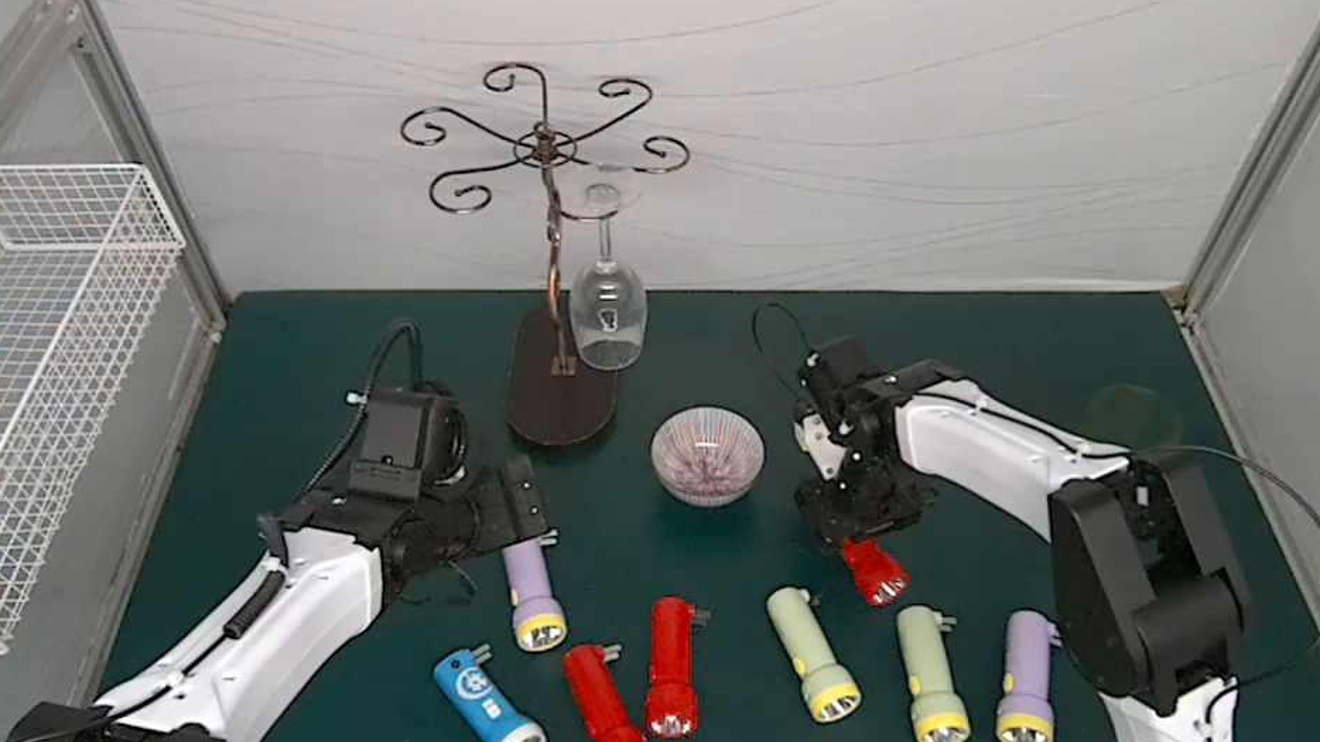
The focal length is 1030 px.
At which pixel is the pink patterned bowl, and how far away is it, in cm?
(703, 457), 107.5 cm
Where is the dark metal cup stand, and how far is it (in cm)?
(553, 399), 113.7 cm
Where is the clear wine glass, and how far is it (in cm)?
(604, 294), 91.0 cm
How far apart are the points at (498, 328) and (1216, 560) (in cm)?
79.3
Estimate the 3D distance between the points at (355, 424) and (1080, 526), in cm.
46.6
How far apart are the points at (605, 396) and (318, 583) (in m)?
0.577
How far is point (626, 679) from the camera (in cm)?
92.3
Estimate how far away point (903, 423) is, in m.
0.752
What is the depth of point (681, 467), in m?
1.067
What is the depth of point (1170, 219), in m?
1.195
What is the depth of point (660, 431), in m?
1.047
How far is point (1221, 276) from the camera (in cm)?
121.7
